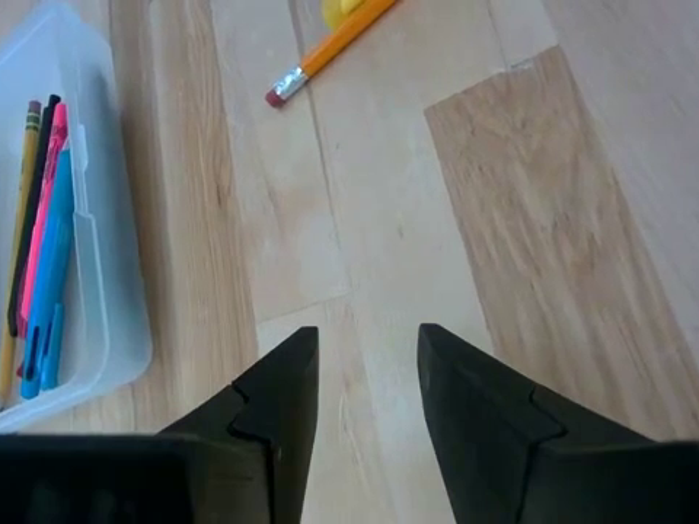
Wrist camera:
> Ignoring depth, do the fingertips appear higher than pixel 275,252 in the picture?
no
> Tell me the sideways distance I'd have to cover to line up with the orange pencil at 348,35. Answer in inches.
left by 0.1 inches
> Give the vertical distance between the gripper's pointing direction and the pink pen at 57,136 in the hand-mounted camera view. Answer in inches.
up by 1.4 inches
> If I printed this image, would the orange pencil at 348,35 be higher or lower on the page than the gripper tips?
higher
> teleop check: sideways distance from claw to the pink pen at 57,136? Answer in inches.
left by 6.6 inches
